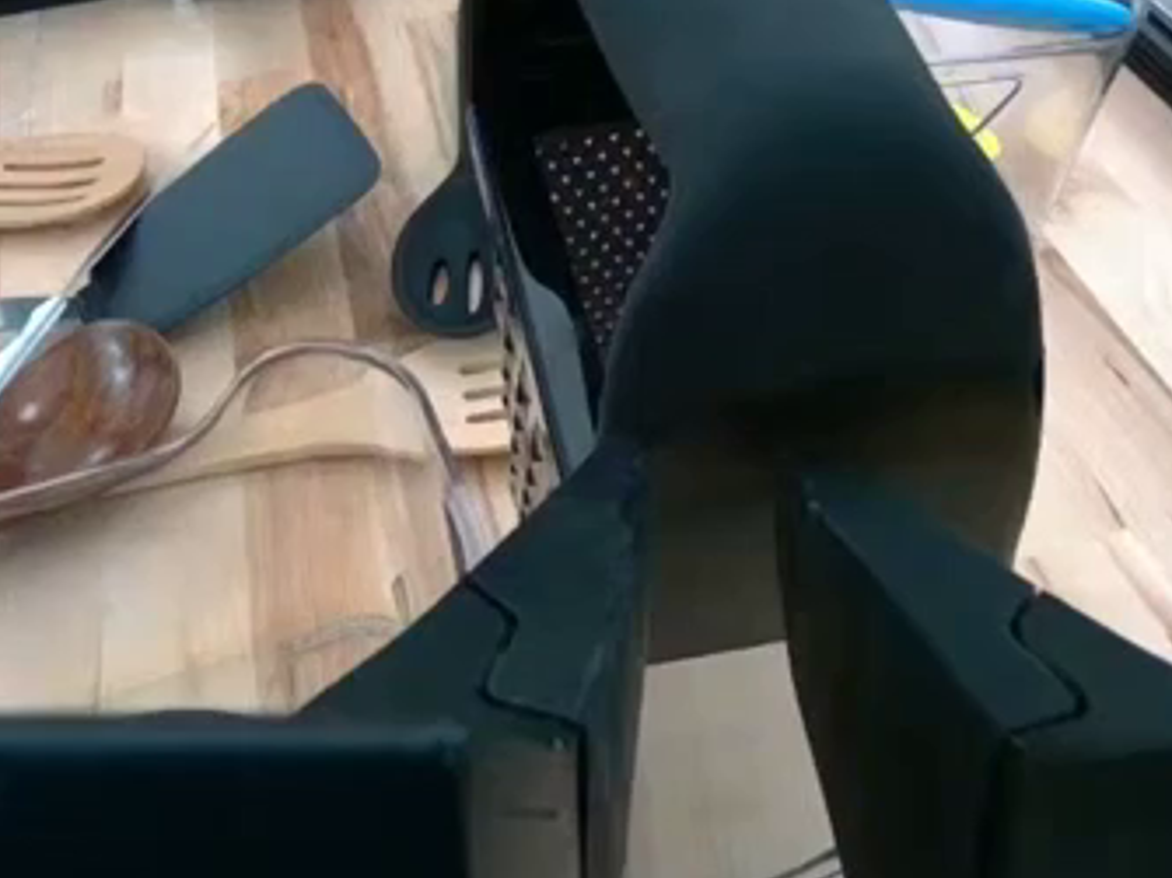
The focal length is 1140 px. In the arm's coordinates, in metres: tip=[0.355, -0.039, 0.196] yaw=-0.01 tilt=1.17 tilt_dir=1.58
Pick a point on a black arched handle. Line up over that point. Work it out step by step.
Black arched handle: pixel (746, 117)
Where the gripper would land: (710, 629)
Offset right in the picture ≈ 0.003 m
Offset up in the picture ≈ 0.020 m
Picture right, in the arm's axes = (cos(yaw), sin(yaw)) = (cos(-0.01), sin(-0.01)) = (1.000, -0.010)
Picture up, in the arm's axes = (-sin(yaw), cos(yaw)) = (0.010, 1.000)
Move = offset right * picture right + offset up * picture up = 0.003 * (1.000, -0.010) + 0.020 * (0.010, 1.000) = (0.003, 0.020) m
New position = tip + move = (0.355, -0.039) + (0.003, 0.020) = (0.358, -0.019) m
Length of the move = sqrt(0.003^2 + 0.020^2) = 0.02022 m
Already lined up (within 0.02 m)? 0.02022 >= 0.02, so no
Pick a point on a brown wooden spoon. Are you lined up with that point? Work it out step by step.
Brown wooden spoon: pixel (82, 404)
Where the gripper would land: (710, 629)
Offset right in the picture ≈ -0.186 m
Offset up in the picture ≈ 0.171 m
Picture right, in the arm's axes = (cos(yaw), sin(yaw)) = (cos(-0.01), sin(-0.01)) = (1.000, -0.010)
Picture up, in the arm's axes = (-sin(yaw), cos(yaw)) = (0.010, 1.000)
Move = offset right * picture right + offset up * picture up = -0.186 * (1.000, -0.010) + 0.171 * (0.010, 1.000) = (-0.184, 0.173) m
New position = tip + move = (0.355, -0.039) + (-0.184, 0.173) = (0.171, 0.134) m
Length of the move = sqrt((-0.184)^2 + 0.173^2) = 0.253 m
Lined up (within 0.02 m)? 0.253 >= 0.02, so no
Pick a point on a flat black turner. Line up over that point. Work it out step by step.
Flat black turner: pixel (239, 204)
Where the gripper would land: (710, 629)
Offset right in the picture ≈ -0.156 m
Offset up in the picture ≈ 0.263 m
Picture right, in the arm's axes = (cos(yaw), sin(yaw)) = (cos(-0.01), sin(-0.01)) = (1.000, -0.010)
Picture up, in the arm's axes = (-sin(yaw), cos(yaw)) = (0.010, 1.000)
Move = offset right * picture right + offset up * picture up = -0.156 * (1.000, -0.010) + 0.263 * (0.010, 1.000) = (-0.153, 0.265) m
New position = tip + move = (0.355, -0.039) + (-0.153, 0.265) = (0.202, 0.226) m
Length of the move = sqrt((-0.153)^2 + 0.265^2) = 0.306 m
Already lined up (within 0.02 m)? 0.306 >= 0.02, so no
